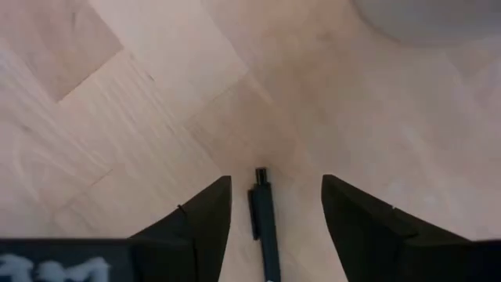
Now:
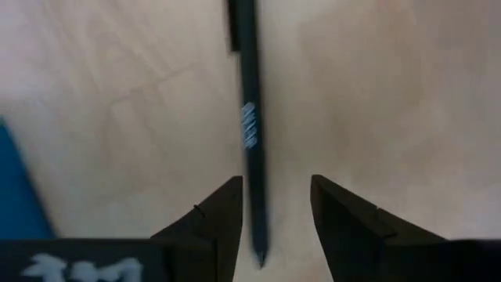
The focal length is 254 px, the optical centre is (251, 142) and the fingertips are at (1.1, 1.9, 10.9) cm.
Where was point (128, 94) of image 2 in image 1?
[65, 204]
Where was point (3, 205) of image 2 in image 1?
out of view
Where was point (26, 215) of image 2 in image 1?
out of view
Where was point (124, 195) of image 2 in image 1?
out of view
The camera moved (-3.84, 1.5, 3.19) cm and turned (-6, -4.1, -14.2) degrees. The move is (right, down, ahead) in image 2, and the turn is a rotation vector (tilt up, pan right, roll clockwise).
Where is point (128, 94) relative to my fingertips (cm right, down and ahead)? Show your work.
In image 1: (65, 204)
Lens distortion: small
With the camera's turn undone = (65, 204) rotated by (6, 4.1, 14.2) degrees = (88, 132)
Parallax in x = 88 − 128 = -40 px
Pixels from centre = 88 − 251 = -163 px
Depth = (focal length × move right − pixels from centre × move ahead) / parallax = (254 × (-3.84) − (-163) × 3.19) / (-40) = (-975.36 − (-519.97)) / (-40) = -455.39 / (-40) = 11.4 cm
Right of the camera = (x − centre x) × depth / focal length = (128 − 251) × 11.4 / 254 = -5.5 cm
Down from the camera = (y − centre y) × depth / focal length = (94 − 142) × 11.4 / 254 = -2.2 cm
Offset = (right, down, depth) − fingertips = (-5.5, -2.2, 11.4) − (1.1, 1.9, 10.9) = (-6.6, -4.1, 0.5) cm
Between the fingers? no
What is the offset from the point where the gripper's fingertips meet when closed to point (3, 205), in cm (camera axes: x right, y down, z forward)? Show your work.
In image 1: out of view, so can't triangulate
Estimated depth ≈ 11.5 cm
Right of the camera ≈ -11.4 cm
Down from the camera ≈ 2.9 cm
Offset = (right, down, depth) − fingertips = (-11.4, 2.9, 11.5) − (1.1, 1.9, 10.9) = (-12.5, 1.0, 0.6) cm
Between the fingers? no
